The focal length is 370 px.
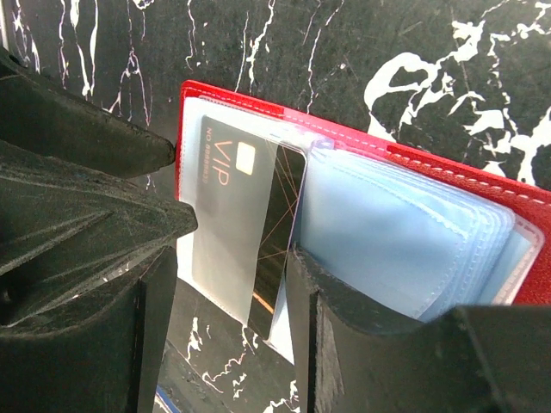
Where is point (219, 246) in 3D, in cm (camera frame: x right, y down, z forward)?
(-2.6, 1.8, 17.0)

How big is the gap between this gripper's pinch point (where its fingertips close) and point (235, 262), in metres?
0.018

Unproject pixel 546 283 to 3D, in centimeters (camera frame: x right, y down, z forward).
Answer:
(6.9, 2.0, 10.0)

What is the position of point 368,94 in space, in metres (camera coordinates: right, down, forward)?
(0.029, -0.035, 0.120)

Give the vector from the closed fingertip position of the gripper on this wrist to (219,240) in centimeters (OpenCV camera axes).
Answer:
(-0.7, -0.4, 2.0)

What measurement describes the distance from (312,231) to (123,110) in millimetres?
151

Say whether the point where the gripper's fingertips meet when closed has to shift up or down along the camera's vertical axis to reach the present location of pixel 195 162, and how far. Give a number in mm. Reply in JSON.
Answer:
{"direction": "up", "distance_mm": 39}

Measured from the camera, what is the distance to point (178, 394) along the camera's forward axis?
27.1 centimetres

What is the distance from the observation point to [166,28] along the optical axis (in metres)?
0.175

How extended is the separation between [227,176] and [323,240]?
5.0 centimetres

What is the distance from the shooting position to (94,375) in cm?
6.5

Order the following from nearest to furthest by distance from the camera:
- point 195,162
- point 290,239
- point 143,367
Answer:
point 143,367 < point 290,239 < point 195,162

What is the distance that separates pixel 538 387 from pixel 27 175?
0.403ft

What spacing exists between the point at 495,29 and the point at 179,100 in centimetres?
13.4

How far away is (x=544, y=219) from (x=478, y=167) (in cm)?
2.0

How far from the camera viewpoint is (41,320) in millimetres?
71

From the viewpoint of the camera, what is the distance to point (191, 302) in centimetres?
22.3

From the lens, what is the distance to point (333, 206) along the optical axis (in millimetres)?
125

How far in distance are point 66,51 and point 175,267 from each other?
200 mm

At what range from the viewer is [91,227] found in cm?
13.2

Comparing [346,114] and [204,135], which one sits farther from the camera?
[204,135]

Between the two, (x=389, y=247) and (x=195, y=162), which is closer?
(x=389, y=247)

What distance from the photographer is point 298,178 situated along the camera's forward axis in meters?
0.132

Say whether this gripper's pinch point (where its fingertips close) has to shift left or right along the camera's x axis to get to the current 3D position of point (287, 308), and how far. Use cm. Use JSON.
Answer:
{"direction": "right", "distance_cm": 2.3}

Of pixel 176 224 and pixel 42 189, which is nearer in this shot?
pixel 42 189

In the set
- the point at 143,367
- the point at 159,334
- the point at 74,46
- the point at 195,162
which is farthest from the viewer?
the point at 74,46

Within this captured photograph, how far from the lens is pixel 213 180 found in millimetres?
162
